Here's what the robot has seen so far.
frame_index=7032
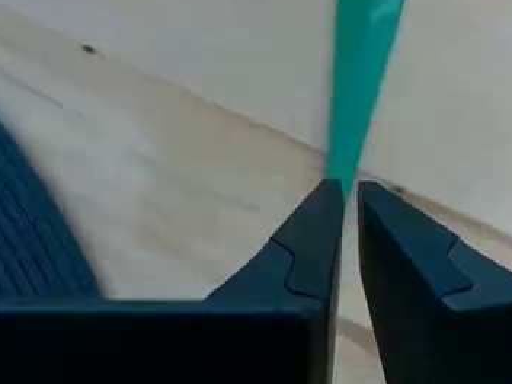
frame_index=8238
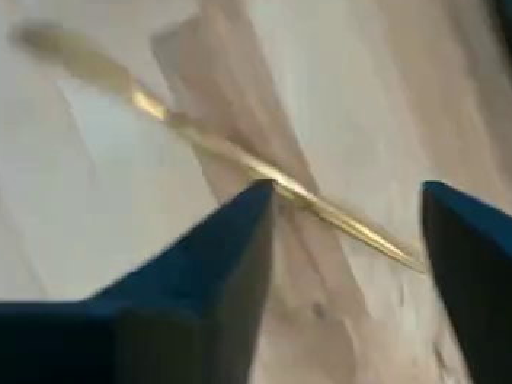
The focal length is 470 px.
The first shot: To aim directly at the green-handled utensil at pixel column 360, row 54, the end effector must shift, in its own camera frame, up.
